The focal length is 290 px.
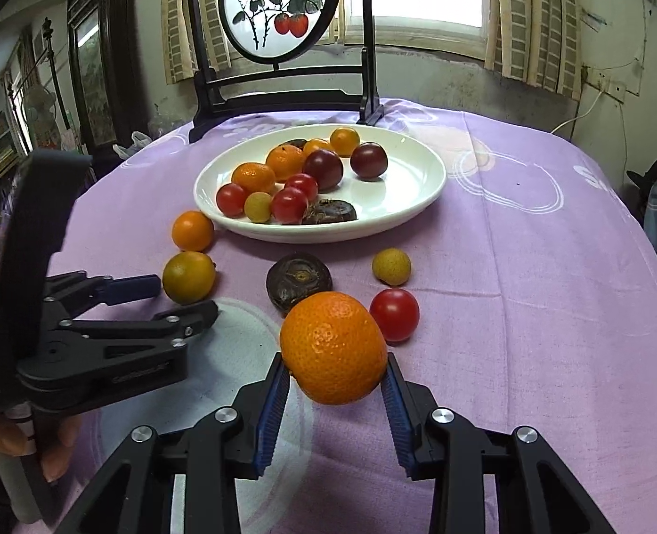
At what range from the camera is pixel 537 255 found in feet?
0.670

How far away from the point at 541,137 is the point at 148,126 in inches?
66.51

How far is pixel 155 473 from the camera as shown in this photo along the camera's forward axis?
5.0 cm

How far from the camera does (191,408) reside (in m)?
0.142

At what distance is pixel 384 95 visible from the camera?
0.943 meters

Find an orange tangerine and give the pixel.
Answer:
[334, 347]

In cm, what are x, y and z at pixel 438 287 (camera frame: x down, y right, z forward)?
(1.3, 7.7, 19.5)

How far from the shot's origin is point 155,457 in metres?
0.053

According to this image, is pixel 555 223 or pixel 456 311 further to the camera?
pixel 555 223

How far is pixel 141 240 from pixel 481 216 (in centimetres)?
34.7

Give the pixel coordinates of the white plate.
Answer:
[409,202]

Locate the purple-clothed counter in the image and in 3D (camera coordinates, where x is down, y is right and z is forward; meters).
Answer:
[546,296], at (0.020, 0.166, 0.175)

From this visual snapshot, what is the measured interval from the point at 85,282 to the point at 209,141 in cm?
39.3

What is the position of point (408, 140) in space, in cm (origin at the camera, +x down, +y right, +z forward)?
(-15.5, 9.6, 32.0)

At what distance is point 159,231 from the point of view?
0.893 feet

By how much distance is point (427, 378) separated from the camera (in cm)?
14.8

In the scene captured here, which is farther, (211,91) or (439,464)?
(211,91)

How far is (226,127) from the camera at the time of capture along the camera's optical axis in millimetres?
521

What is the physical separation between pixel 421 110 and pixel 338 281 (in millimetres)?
446

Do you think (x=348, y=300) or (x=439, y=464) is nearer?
(x=439, y=464)
